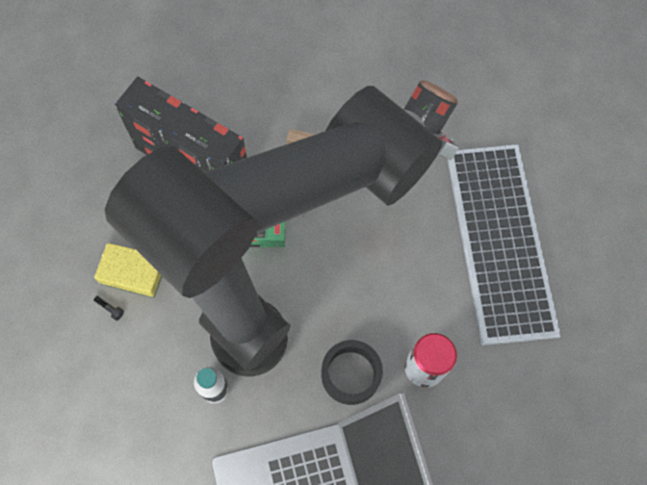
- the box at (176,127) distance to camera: 1.23 metres
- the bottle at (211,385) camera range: 1.14 metres
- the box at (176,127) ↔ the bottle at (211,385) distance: 0.42 metres
